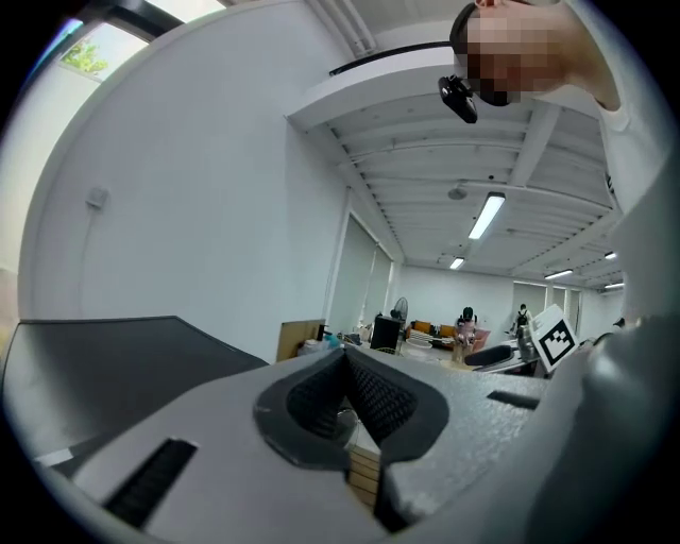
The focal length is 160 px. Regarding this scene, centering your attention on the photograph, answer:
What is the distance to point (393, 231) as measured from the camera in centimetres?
365.0

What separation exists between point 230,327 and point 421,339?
16.259 ft

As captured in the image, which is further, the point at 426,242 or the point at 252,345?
the point at 426,242

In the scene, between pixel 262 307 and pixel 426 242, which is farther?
pixel 426 242

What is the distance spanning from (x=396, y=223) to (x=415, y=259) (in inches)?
92.32

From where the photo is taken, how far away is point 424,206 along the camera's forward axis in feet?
7.75

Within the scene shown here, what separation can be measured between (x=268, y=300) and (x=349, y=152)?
5.974 ft

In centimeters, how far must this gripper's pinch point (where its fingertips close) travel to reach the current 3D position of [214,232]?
104.0

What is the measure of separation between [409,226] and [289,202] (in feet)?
9.08

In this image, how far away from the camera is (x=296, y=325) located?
1438 millimetres

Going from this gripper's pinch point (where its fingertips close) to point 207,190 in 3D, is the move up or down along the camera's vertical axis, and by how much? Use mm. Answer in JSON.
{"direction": "up", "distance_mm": 499}

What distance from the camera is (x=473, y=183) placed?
57.60 inches

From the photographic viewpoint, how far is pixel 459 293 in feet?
14.62

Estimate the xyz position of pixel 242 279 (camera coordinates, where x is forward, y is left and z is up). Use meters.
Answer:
(0.980, 0.658, -0.075)

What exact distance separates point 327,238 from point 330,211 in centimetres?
31.1

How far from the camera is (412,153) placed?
1.43 m

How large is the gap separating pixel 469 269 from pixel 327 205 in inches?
200.63

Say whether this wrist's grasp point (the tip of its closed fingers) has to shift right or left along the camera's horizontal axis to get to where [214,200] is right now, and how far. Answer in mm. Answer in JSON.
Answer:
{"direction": "left", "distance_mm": 742}

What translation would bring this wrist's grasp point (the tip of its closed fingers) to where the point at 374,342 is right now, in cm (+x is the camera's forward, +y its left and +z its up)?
(222.2, -51.7, -109.4)

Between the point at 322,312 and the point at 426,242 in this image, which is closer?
the point at 322,312

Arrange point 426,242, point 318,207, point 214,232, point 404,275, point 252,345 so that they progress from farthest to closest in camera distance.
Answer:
1. point 404,275
2. point 426,242
3. point 318,207
4. point 252,345
5. point 214,232

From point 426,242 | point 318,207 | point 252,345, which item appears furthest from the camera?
point 426,242

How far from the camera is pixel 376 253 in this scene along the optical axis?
376.7 cm

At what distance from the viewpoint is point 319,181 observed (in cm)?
152.0

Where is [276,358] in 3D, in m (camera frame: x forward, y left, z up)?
(1.264, 0.568, -0.800)

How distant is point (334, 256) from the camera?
190.0 cm

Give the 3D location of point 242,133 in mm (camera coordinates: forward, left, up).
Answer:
(776, 652, 906)
